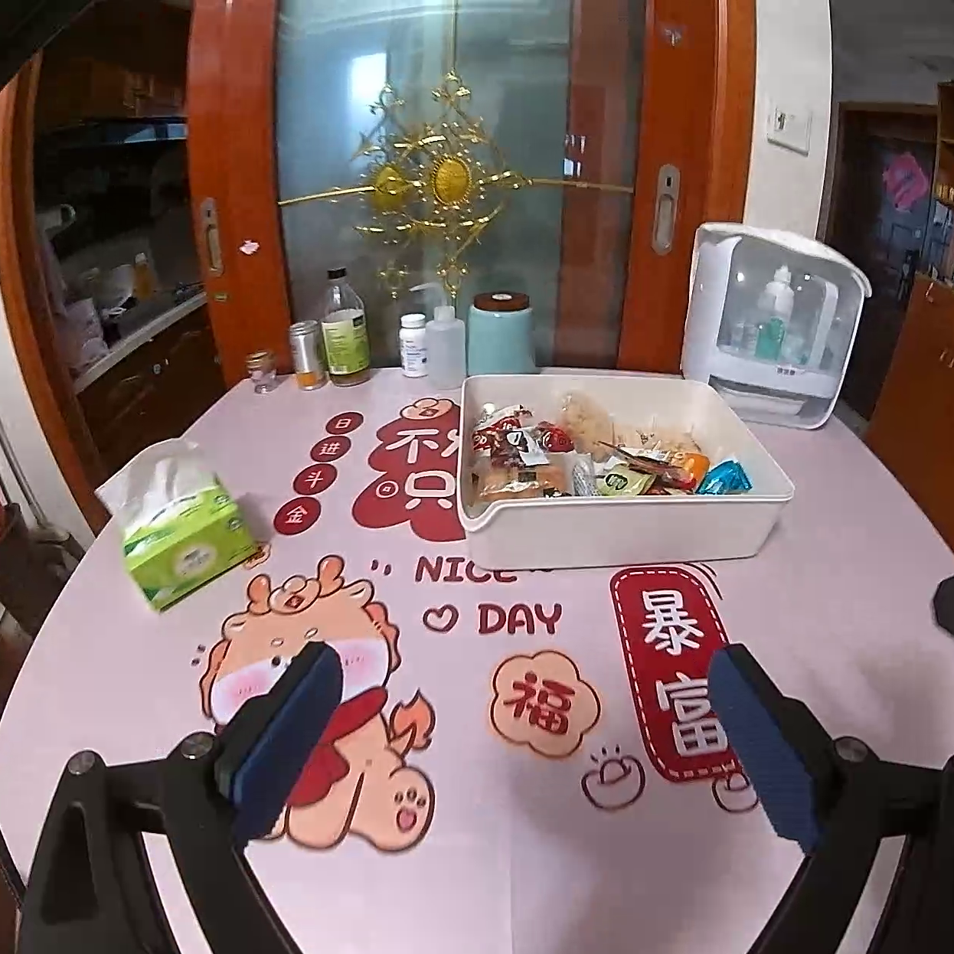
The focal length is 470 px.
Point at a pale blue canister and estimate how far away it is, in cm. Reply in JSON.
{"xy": [501, 334], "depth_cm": 66.2}
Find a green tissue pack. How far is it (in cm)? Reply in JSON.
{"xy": [183, 537], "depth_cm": 35.1}
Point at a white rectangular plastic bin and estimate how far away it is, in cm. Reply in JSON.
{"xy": [623, 529], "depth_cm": 39.5}
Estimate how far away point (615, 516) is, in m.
0.382
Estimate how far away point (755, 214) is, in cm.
59.8
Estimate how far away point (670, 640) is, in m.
0.370
